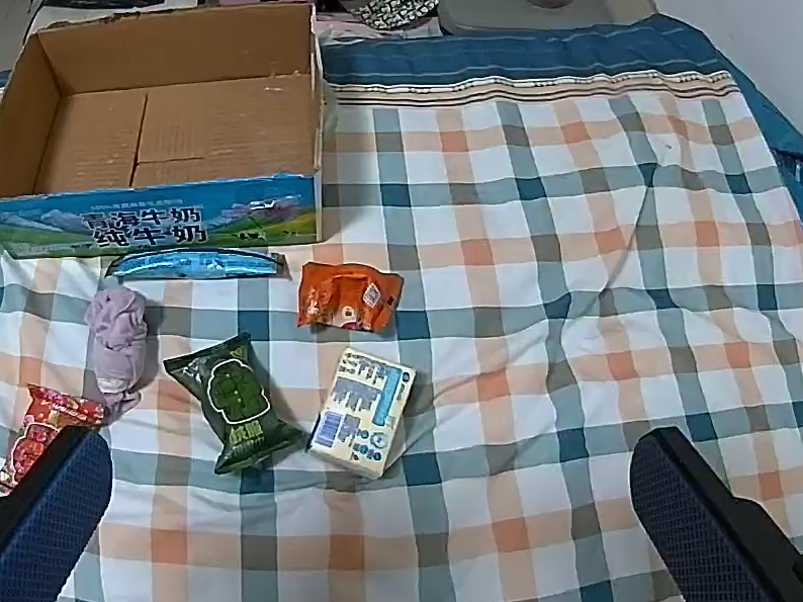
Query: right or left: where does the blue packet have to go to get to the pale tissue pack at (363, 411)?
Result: right
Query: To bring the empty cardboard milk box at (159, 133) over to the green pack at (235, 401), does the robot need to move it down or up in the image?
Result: down
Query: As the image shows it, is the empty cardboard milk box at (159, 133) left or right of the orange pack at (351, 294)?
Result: left
